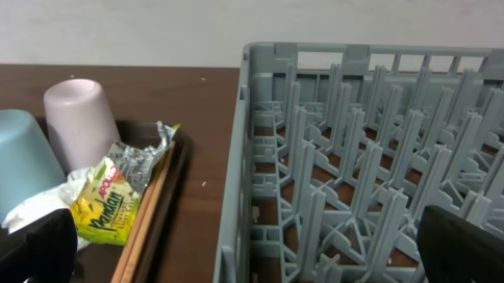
**If I push the light-blue cup at (13, 166) from its left side, will it move away from the centre or toward the centre of the photo?**
toward the centre

**Should a stitched panorama frame go on the right or left edge to reveal more space on the side of the gripper opposite the light-blue cup at (13, 166)?**
right

**Sorting the white cup at (79, 118) and the light-blue cup at (13, 166) by pixel row counted from the top, smallest first, which ends up first in the list: the light-blue cup at (13, 166) or the white cup at (79, 118)?**
the white cup

**If the white cup at (79, 118) were nudged away from the picture's centre line, which way would it travel, right or left?**
left

